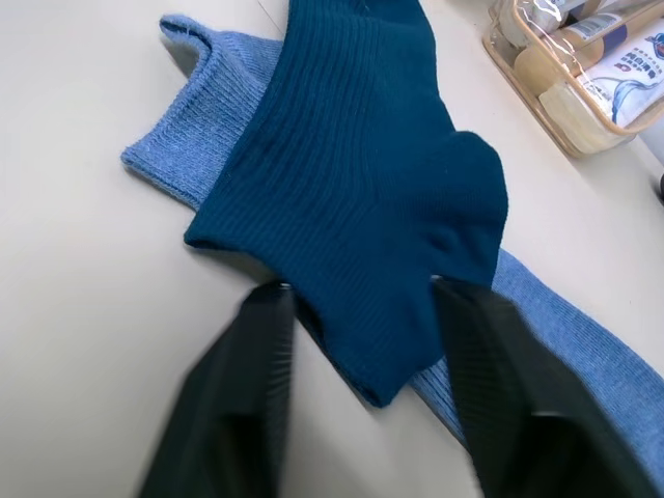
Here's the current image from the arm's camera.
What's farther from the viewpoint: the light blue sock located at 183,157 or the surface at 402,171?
The surface at 402,171

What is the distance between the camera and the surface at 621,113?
26.2 cm

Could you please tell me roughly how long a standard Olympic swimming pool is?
A standard Olympic swimming pool is 50 metres long.

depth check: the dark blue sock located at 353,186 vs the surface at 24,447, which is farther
The dark blue sock located at 353,186

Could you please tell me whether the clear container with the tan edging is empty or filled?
Filled with items

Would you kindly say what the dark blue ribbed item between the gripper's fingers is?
A sock

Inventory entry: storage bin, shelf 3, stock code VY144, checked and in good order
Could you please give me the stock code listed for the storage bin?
VY144

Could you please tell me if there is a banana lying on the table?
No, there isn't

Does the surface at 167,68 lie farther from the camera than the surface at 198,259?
Yes

